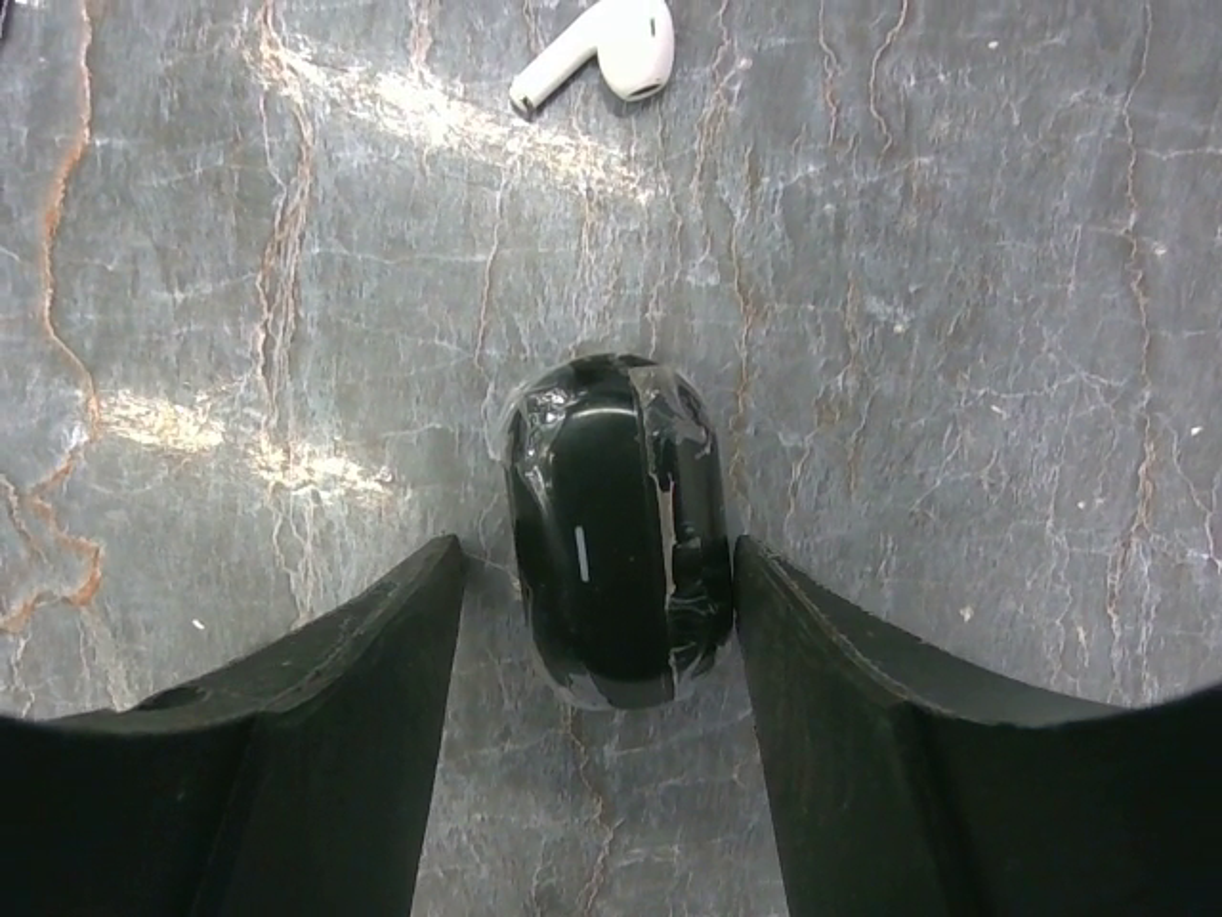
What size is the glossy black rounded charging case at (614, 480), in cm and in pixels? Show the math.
True size ≈ 6.5 cm
Opposite edges: (599, 355), (641, 706)
Size in pixels = √((641 - 599)² + (706 - 355)²) = 354 px
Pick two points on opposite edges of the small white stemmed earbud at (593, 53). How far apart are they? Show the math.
True size ≈ 2.6 cm
Opposite edges: (532, 62), (672, 42)
Size in pixels = √((672 - 532)² + (62 - 42)²) = 141 px
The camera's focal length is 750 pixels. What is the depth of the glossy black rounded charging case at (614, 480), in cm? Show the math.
Depth = focal length × true size / size in pixels = 750 × 6.5 / 354 = 13.8 cm
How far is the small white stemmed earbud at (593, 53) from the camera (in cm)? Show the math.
Depth = focal length × true size / size in pixels = 750 × 2.6 / 141 = 13.8 cm
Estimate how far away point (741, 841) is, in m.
0.165
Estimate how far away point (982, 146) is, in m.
0.149
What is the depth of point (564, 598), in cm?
13.1
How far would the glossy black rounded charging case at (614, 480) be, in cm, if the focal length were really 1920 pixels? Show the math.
Depth = focal length × true size / size in pixels = 1920 × 6.5 / 354 = 35.3 cm
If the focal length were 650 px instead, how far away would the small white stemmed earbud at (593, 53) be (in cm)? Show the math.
Depth = focal length × true size / size in pixels = 650 × 2.6 / 141 = 12.0 cm
